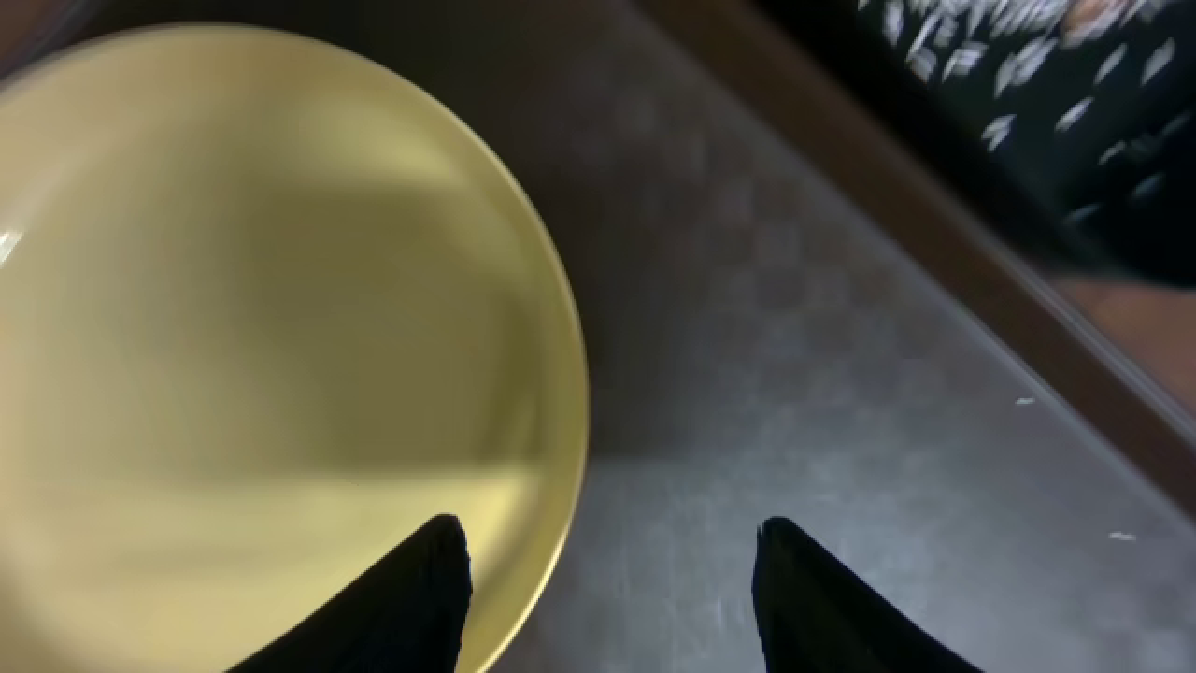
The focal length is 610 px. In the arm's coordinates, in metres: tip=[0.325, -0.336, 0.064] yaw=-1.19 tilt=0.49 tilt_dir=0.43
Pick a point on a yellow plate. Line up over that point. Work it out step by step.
Yellow plate: pixel (292, 361)
Going straight down, the gripper lands at: (605, 472)
Gap right in the image: about -0.088 m
Gap up in the image: about 0.029 m
Image right, in the arm's axes = (cos(yaw), sin(yaw)) = (cos(-1.19), sin(-1.19)) = (0.372, -0.928)
Image up, in the arm's axes = (-sin(yaw), cos(yaw)) = (0.928, 0.372)
Move = gap right * image right + gap up * image up = -0.088 * (0.372, -0.928) + 0.029 * (0.928, 0.372) = (-0.006, 0.092) m
Target = tip + move = (0.325, -0.336) + (-0.006, 0.092) = (0.319, -0.244) m
Length of the move = sqrt((-0.006)^2 + 0.092^2) = 0.092 m
Lined up before the move (within 0.02 m)? 0.092 >= 0.02, so no
